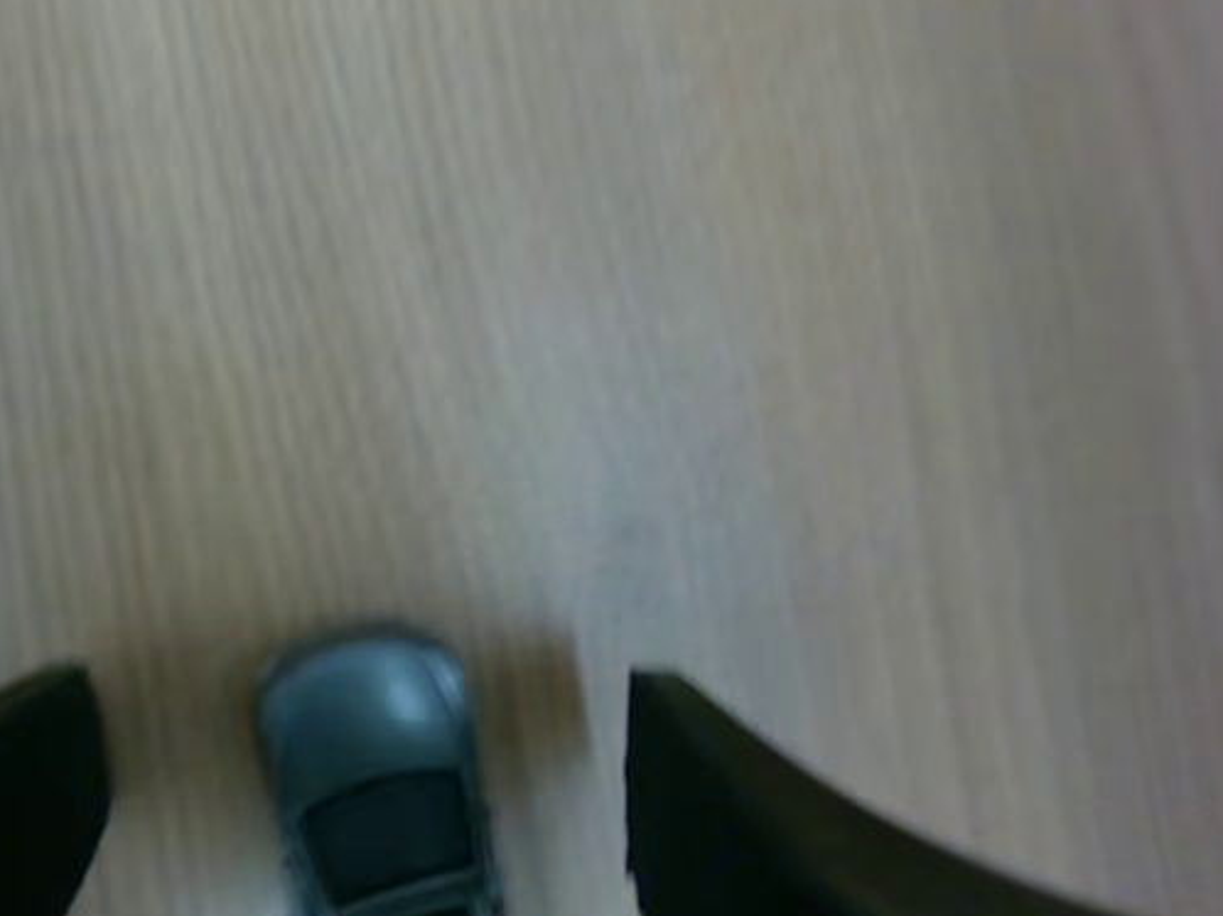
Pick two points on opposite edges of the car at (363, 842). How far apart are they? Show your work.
Real span ≈ 2.3 cm
Edge pixels: (286, 857), (486, 819)
Span in pixels = √((486 - 286)² + (857 - 819)²) = 204 px
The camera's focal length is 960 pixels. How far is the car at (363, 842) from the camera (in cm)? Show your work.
Depth = focal length · real span / span in pixels = 960 · 2.3 / 204 = 10.8 cm
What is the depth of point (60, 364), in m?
0.122
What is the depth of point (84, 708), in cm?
11.1
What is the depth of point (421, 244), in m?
0.131
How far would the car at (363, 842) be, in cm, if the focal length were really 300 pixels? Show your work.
Depth = focal length · real span / span in pixels = 300 · 2.3 / 204 = 3.4 cm
